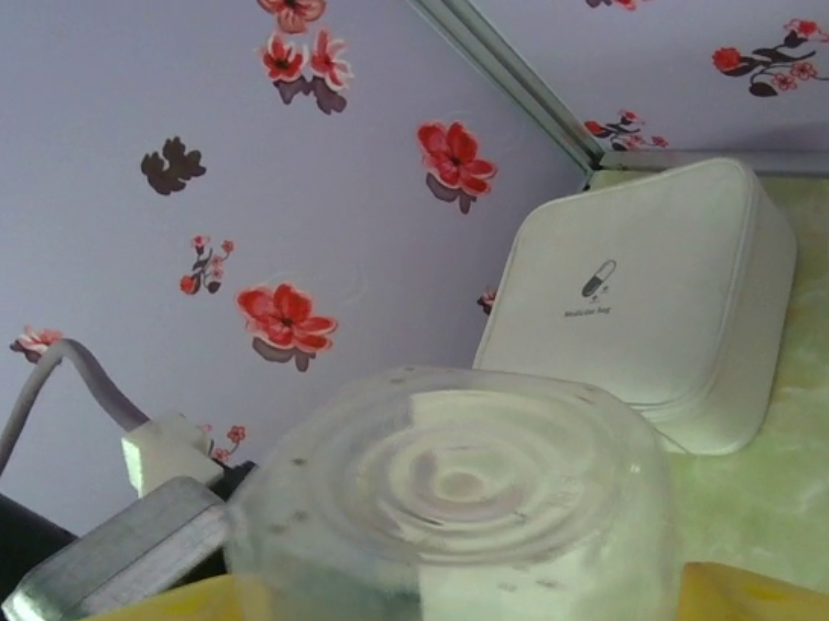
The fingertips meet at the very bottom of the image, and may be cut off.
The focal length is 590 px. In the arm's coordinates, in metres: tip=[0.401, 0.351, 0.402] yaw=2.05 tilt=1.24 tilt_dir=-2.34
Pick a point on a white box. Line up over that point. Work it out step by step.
White box: pixel (644, 289)
Spot straight below the gripper: below the image
Error right in the image ≈ -0.060 m
Error up in the image ≈ 0.316 m
Image right, in the arm's axes = (cos(yaw), sin(yaw)) = (cos(2.05), sin(2.05)) = (-0.461, 0.887)
Image up, in the arm's axes = (-sin(yaw), cos(yaw)) = (-0.887, -0.461)
Move = error right × image right + error up × image up = -0.060 × (-0.461, 0.887) + 0.316 × (-0.887, -0.461) = (-0.253, -0.199) m
Target = tip + move = (0.401, 0.351) + (-0.253, -0.199) = (0.148, 0.152) m
Length of the move = √((-0.253)² + (-0.199)²) = 0.322 m
Lined up already (within 0.02 m)? 0.322 ≥ 0.02, so no
